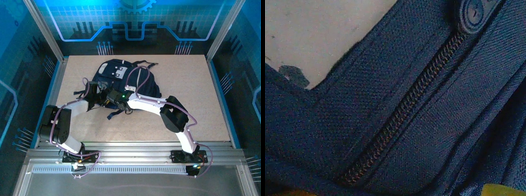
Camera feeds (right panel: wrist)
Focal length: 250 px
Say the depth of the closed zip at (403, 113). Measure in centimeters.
Around 8.9 centimeters.
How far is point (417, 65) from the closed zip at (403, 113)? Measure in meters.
It comes to 0.018 meters.
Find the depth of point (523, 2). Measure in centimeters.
Roughly 10.9 centimeters from the viewpoint.
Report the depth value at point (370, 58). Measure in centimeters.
The camera is 8.0 centimeters from point (370, 58).
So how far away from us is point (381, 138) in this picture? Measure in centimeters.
8.9 centimeters or so.
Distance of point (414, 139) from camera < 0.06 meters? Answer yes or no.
No
